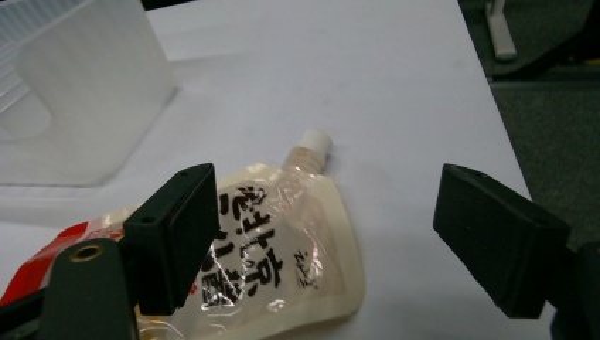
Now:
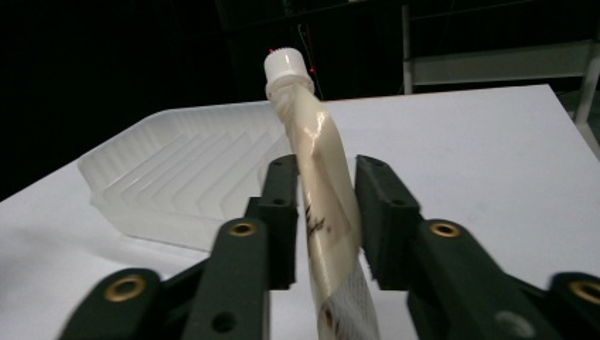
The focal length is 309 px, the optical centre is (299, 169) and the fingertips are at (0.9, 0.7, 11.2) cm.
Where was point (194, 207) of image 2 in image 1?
[1, 130]
